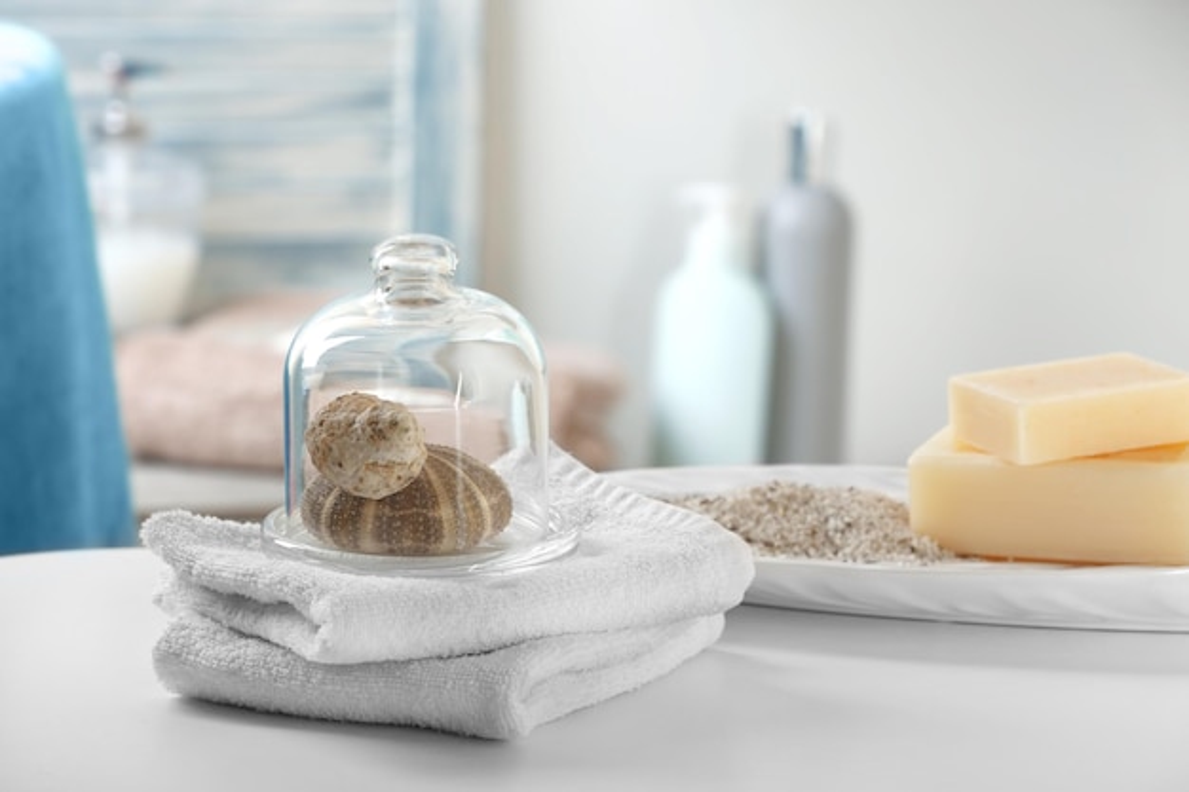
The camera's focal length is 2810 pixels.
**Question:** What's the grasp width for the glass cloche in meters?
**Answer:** 0.117

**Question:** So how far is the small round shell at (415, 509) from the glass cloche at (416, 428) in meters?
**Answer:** 0.027

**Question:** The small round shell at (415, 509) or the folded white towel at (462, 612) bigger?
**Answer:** folded white towel

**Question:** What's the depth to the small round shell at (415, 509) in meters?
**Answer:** 0.916

